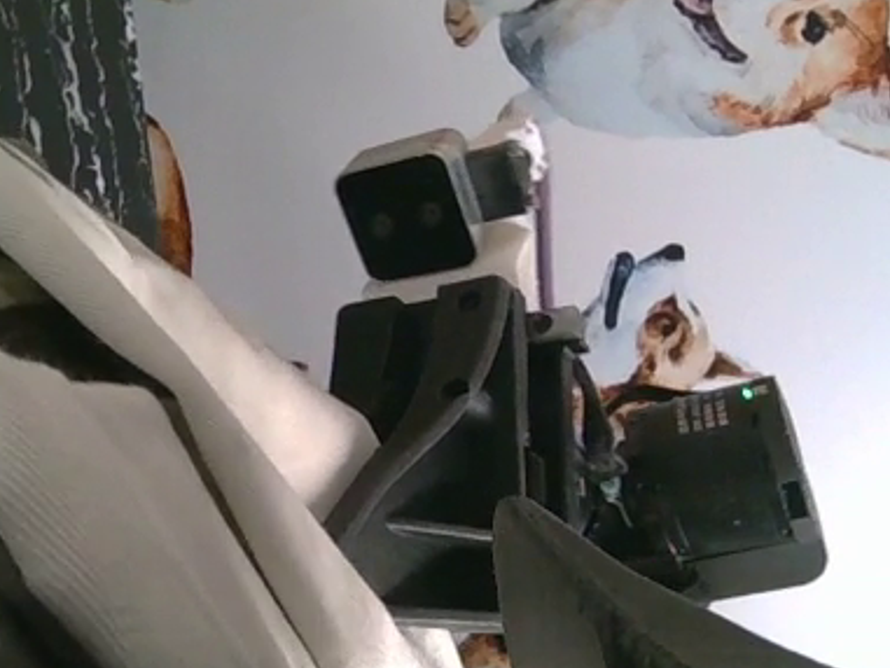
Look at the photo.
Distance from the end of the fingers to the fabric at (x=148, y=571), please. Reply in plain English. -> Straight-line range from the fingertips to the fabric at (x=148, y=571): 5.7 cm.
